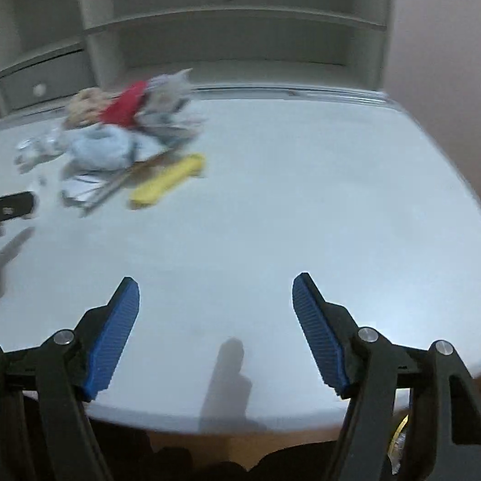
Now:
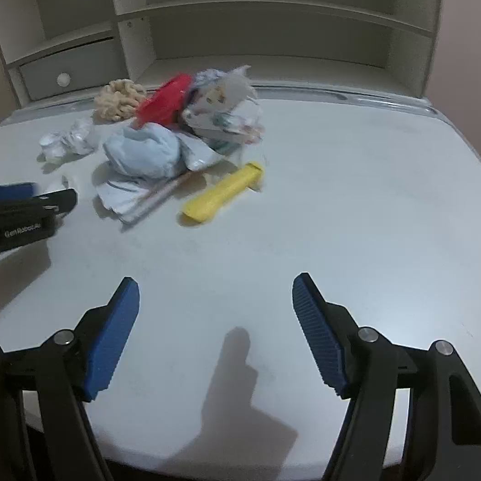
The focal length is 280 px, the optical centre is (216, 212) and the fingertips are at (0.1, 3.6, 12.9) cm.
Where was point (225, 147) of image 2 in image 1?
[172, 141]
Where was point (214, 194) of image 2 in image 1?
[160, 182]
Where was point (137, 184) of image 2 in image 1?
[95, 177]
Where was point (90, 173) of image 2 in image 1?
[58, 171]
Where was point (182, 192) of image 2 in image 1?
[133, 181]
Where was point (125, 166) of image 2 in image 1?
[85, 162]
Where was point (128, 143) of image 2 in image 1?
[88, 142]
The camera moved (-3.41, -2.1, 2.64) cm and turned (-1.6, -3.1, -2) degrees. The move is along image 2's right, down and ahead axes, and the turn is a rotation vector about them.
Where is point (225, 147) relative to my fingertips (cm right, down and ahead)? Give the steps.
Match in image 1: (172, 141)
Lens distortion: small
With the camera's turn undone = (172, 141) rotated by (1.6, 3.1, 2) degrees = (190, 132)
Parallax in x = 190 − 225 = -35 px
Pixels from centre = 190 − 216 = -26 px
Depth = (focal length × move right − pixels from centre × move ahead) ÷ parallax = (280 × (-3.41) − (-26) × 2.64) ÷ (-35) = (-954.8 − (-68.64)) ÷ (-35) = -886.16 ÷ (-35) = 25.3 cm
Right of the camera = (x − centre x) × depth ÷ focal length = (225 − 216) × 25.3 ÷ 280 = 0.8 cm
Down from the camera = (y − centre y) × depth ÷ focal length = (147 − 212) × 25.3 ÷ 280 = -5.9 cm
Offset = (right, down, depth) − fingertips = (0.8, -5.9, 25.3) − (0.1, 3.6, 12.9) = (0.7, -9.5, 12.4) cm
Between the fingers? no
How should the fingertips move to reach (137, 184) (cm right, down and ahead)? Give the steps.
Match in image 1: (95, 177)
Lens distortion: too large to triangulate
Depth by eye ≈ 23.0 cm
Right of the camera ≈ -6.8 cm
Down from the camera ≈ -2.3 cm
Offset = (right, down, depth) − fingertips = (-6.8, -2.3, 23.0) − (0.1, 3.6, 12.9) = (-6.9, -5.9, 10.1) cm
Between the fingers? no
